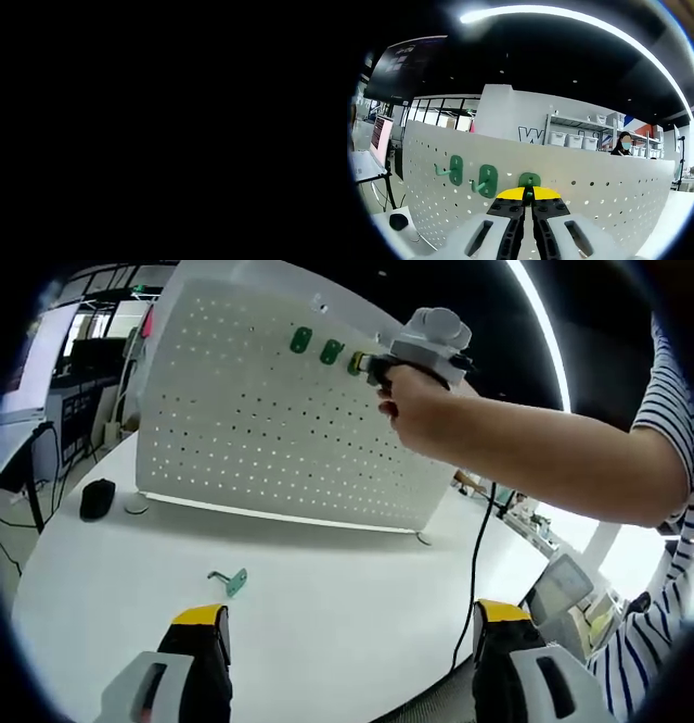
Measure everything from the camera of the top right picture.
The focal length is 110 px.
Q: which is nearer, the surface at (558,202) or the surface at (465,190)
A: The surface at (558,202)
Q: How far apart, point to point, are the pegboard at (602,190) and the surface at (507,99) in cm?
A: Roughly 281.7 cm
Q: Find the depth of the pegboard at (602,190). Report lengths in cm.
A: Roughly 11.1 cm
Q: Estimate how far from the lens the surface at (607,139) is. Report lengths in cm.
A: Roughly 247.4 cm
